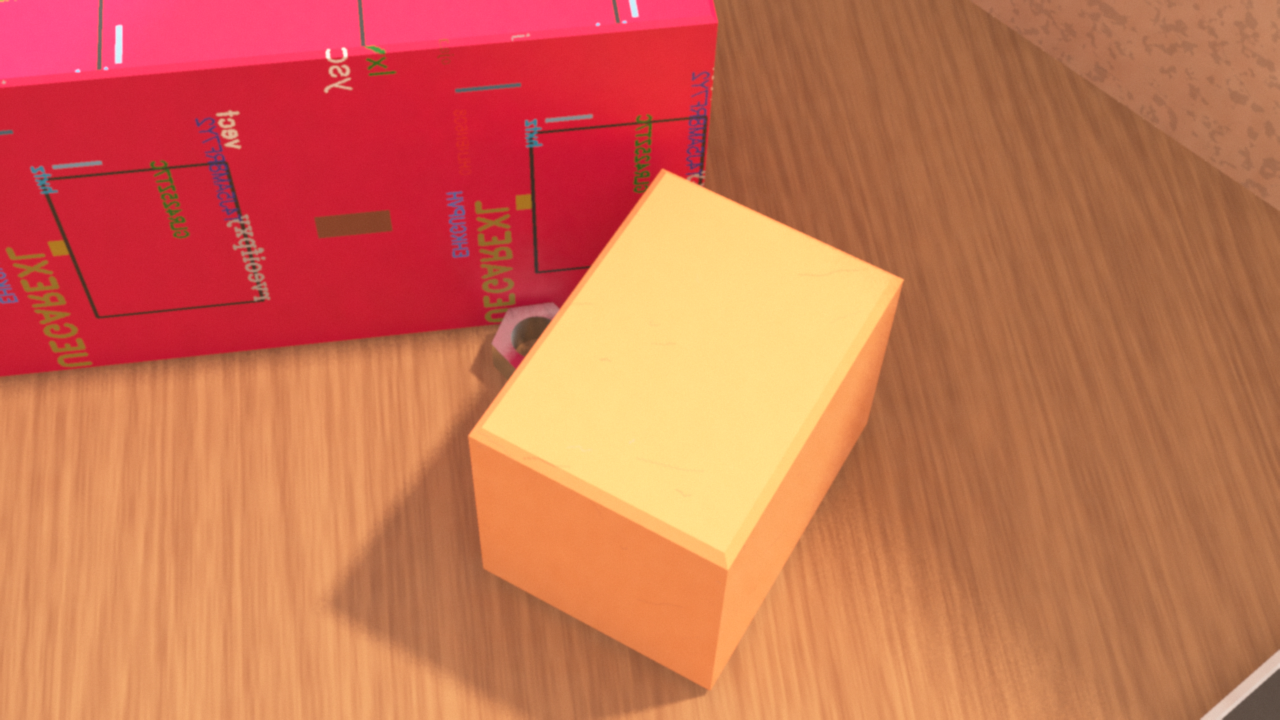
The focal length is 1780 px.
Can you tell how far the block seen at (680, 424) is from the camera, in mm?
240
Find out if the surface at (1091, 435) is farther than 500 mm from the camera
no
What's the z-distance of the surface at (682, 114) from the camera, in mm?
261
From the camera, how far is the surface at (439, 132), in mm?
256
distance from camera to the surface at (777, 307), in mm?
251
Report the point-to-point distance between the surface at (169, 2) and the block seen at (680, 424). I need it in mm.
91
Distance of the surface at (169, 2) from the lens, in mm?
244
